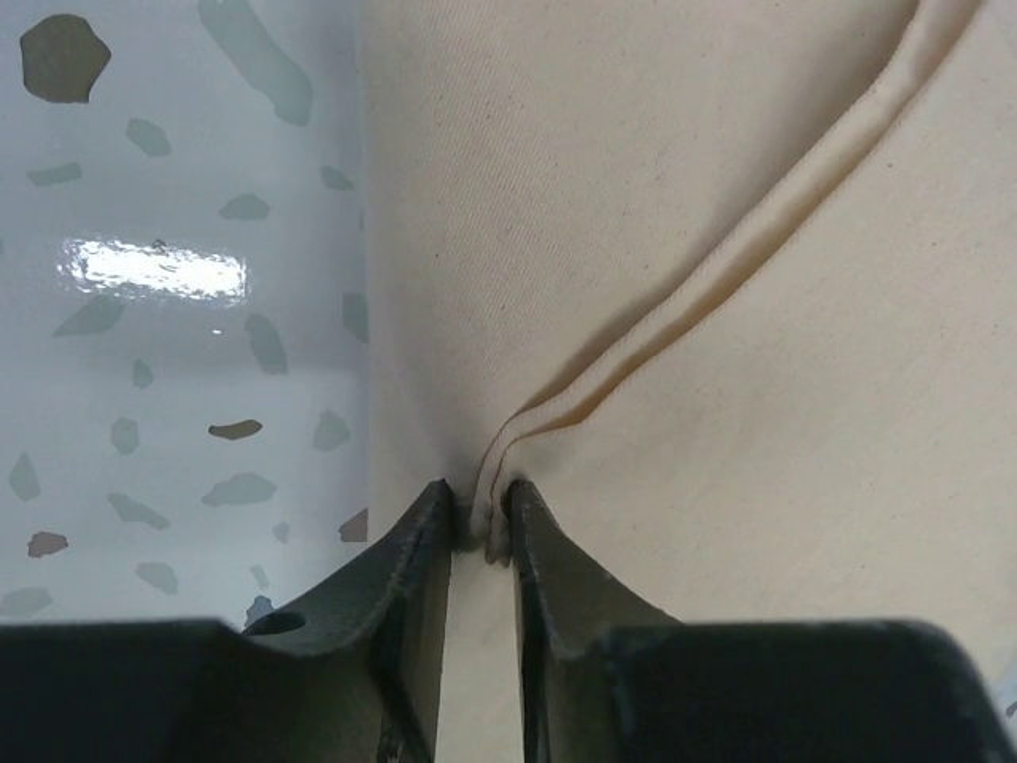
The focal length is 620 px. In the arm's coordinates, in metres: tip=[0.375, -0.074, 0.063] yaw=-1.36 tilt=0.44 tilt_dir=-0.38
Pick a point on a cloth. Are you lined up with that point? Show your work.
Cloth: at (715, 191)
Going straight down, the gripper lands at: (471, 453)
Offset right in the image ≈ 0.071 m
Offset up in the image ≈ 0.061 m
Image right, in the arm's axes = (cos(yaw), sin(yaw)) = (cos(-1.36), sin(-1.36)) = (0.209, -0.978)
Image up, in the arm's axes = (-sin(yaw), cos(yaw)) = (0.978, 0.209)
Move = offset right × image right + offset up × image up = 0.071 × (0.209, -0.978) + 0.061 × (0.978, 0.209) = (0.074, -0.057) m
Target = tip + move = (0.375, -0.074) + (0.074, -0.057) = (0.449, -0.131) m
Length of the move = √(0.074² + (-0.057)²) = 0.093 m
Lined up (within 0.02 m)? 0.093 ≥ 0.02, so no
